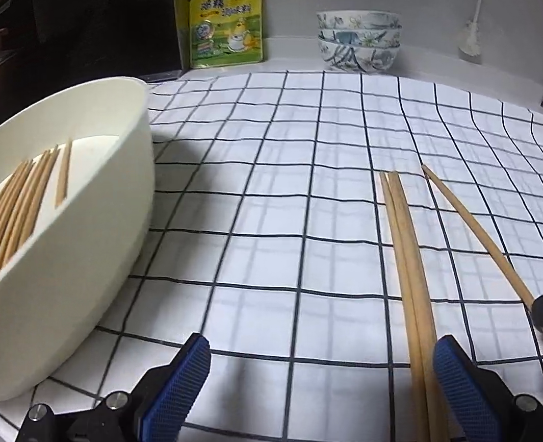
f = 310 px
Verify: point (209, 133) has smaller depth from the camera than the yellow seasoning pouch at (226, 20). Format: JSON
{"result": true}
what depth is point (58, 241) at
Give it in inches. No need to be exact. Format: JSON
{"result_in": 4}
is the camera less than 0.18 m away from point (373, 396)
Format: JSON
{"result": true}
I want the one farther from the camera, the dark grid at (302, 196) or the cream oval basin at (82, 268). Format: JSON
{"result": "dark grid"}
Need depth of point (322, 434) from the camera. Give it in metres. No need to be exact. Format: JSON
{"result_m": 0.11}
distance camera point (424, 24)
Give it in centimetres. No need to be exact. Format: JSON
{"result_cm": 40}
